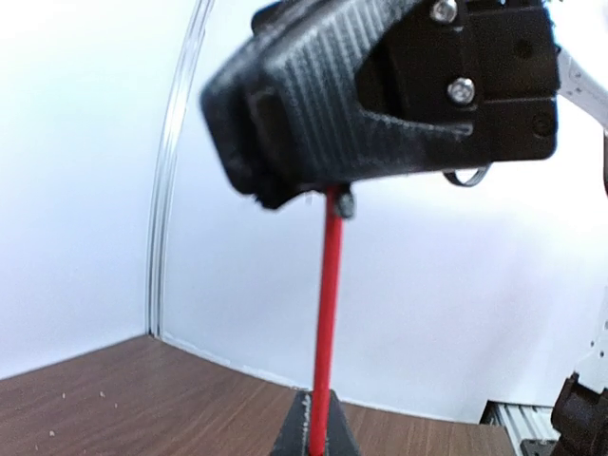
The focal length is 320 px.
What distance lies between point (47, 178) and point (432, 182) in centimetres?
62.3

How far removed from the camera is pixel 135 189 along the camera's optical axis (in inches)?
22.85

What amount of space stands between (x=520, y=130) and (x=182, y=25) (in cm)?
77.9

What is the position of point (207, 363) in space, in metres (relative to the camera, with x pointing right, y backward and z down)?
(-0.189, -0.529, 0.228)

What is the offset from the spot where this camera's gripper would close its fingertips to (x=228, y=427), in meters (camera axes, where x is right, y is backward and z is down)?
(-0.111, -0.266, 0.196)

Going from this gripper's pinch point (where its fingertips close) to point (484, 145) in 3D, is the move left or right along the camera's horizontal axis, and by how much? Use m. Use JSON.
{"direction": "right", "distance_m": 0.047}

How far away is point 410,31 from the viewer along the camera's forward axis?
0.226ft

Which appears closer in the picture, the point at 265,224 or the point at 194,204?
the point at 265,224

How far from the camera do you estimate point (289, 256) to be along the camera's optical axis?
55.9cm

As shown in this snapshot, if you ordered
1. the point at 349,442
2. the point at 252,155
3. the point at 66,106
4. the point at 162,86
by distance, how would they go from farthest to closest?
the point at 162,86 > the point at 66,106 > the point at 349,442 > the point at 252,155

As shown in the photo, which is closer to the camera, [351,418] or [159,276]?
[351,418]

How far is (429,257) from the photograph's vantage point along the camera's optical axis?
48.5 centimetres

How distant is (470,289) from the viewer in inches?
18.29

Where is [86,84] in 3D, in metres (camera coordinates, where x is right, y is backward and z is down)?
(-0.391, -0.418, -0.267)

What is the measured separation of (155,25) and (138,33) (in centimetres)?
5.5

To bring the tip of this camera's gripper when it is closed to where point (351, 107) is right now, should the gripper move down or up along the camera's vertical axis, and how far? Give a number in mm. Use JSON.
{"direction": "up", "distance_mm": 70}

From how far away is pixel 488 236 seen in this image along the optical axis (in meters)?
0.46

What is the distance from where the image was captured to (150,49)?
1.741 ft

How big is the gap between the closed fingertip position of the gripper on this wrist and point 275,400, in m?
0.41

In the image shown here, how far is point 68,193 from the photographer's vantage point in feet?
1.41

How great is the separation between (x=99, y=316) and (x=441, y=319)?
0.62 metres

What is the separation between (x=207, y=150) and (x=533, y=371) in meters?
0.74

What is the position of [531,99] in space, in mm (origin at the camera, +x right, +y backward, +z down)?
(64, -72, -40)

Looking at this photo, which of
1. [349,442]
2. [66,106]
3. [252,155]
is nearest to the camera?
[252,155]

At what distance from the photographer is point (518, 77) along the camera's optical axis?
0.07 m

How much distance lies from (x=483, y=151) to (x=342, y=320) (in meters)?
0.48

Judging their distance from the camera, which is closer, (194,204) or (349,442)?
(349,442)
